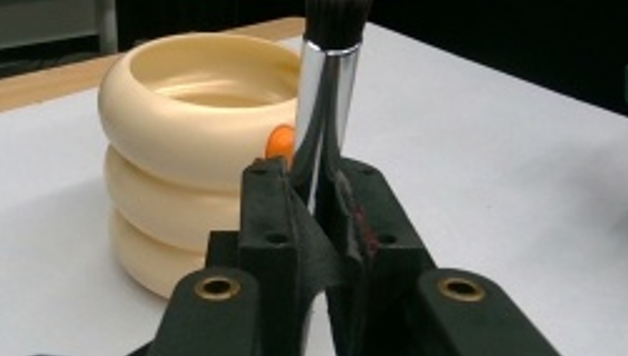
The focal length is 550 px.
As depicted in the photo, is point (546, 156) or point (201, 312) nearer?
point (201, 312)

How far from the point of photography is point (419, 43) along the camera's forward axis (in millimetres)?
601

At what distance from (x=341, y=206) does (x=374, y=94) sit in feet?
1.264

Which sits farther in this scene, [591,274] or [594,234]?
[594,234]

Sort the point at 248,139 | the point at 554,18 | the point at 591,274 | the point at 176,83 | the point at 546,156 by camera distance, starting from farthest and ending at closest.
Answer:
the point at 554,18 → the point at 546,156 → the point at 591,274 → the point at 176,83 → the point at 248,139

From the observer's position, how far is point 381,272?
79mm

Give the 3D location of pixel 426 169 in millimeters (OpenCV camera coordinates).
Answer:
(74, -6, 377)

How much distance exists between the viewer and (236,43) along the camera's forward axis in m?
0.261

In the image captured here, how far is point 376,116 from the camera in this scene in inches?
17.12

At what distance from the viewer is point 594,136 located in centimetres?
46.3

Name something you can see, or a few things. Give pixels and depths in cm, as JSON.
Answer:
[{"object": "cream ribbed holder", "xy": [191, 154], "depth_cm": 19.3}, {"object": "makeup brush", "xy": [331, 66], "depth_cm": 8.8}]

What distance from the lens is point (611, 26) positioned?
895 mm

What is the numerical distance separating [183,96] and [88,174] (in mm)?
98

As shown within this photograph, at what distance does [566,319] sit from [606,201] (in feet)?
0.432

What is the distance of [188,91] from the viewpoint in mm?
264

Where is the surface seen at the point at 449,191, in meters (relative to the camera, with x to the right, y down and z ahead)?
(0.085, 0.009, 0.359)

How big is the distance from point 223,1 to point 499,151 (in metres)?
2.288

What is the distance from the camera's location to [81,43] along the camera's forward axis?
6.734 feet
